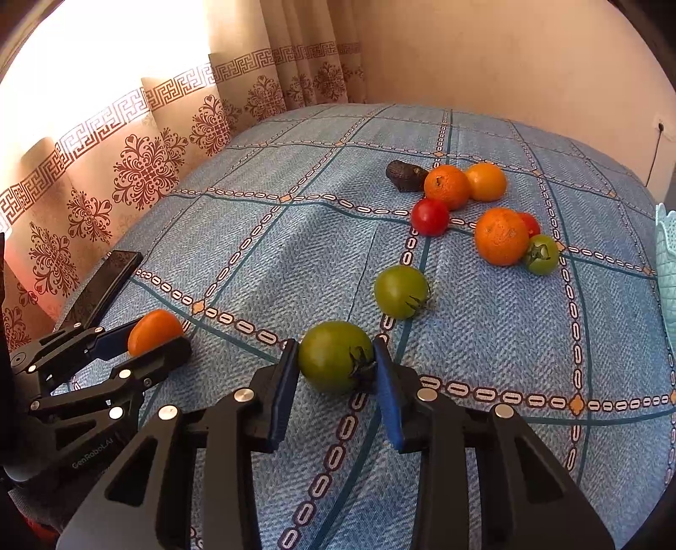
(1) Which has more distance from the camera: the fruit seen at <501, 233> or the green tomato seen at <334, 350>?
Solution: the fruit
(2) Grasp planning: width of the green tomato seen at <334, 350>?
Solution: around 3 cm
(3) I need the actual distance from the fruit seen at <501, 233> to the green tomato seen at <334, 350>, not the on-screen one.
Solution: around 12 cm
